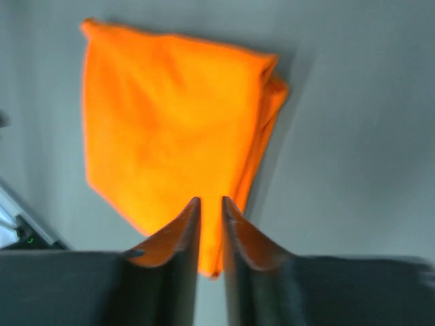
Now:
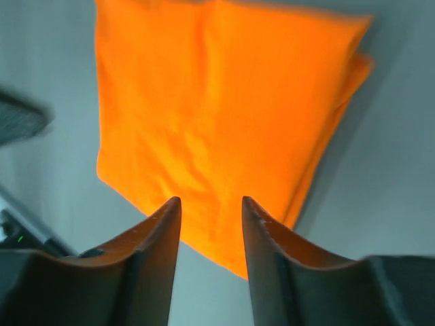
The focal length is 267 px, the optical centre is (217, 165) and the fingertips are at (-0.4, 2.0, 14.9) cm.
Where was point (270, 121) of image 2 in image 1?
[213, 134]
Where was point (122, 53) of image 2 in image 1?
[102, 77]
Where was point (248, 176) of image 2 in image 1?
[200, 180]
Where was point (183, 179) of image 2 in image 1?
[154, 183]
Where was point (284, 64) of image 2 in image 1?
[219, 87]
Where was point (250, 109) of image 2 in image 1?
[198, 124]
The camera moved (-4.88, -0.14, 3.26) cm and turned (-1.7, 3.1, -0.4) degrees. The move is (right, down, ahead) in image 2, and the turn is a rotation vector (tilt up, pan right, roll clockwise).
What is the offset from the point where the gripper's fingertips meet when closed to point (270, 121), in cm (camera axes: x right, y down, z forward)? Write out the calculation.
Match in image 1: (213, 134)
Lens distortion: small
Corrected for the turn = (213, 134) rotated by (1.7, -3.1, 0.4) degrees = (199, 126)
Parallax in x = 199 - 270 = -71 px
Pixels from centre = 199 - 217 = -18 px
Depth = (focal length × move right - pixels from centre × move ahead) / parallax = (267 × (-4.88) - (-18) × 3.26) / (-71) = (-1302.96 - (-58.68)) / (-71) = -1244.28 / (-71) = 17.5 cm
Right of the camera = (x - centre x) × depth / focal length = (270 - 217) × 17.5 / 267 = 3.5 cm
Down from the camera = (y - centre y) × depth / focal length = (121 - 165) × 17.5 / 267 = -2.9 cm
From the fingertips = (right, down, depth) - fingertips = (3.5, -2.9, 17.5) - (-0.4, 2.0, 14.9) = (3.9, -4.9, 2.6) cm
Would closing now pinch that exact spot? no
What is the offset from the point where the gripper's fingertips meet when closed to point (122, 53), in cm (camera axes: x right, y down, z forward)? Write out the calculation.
Match in image 1: (102, 77)
Lens distortion: small
Corrected for the turn = (102, 77) rotated by (1.7, -3.1, 0.4) degrees = (84, 65)
Parallax in x = 84 - 122 = -38 px
Pixels from centre = 84 - 217 = -133 px
Depth = (focal length × move right - pixels from centre × move ahead) / parallax = (267 × (-4.88) - (-133) × 3.26) / (-38) = (-1302.96 - (-433.58)) / (-38) = -869.38 / (-38) = 22.9 cm
Right of the camera ≈ -8.2 cm
Down from the camera ≈ -9.7 cm
From the fingertips = (right, down, depth) - fingertips = (-8.2, -9.7, 22.9) - (-0.4, 2.0, 14.9) = (-7.8, -11.7, 8.0) cm
Would closing now pinch that exact spot? no
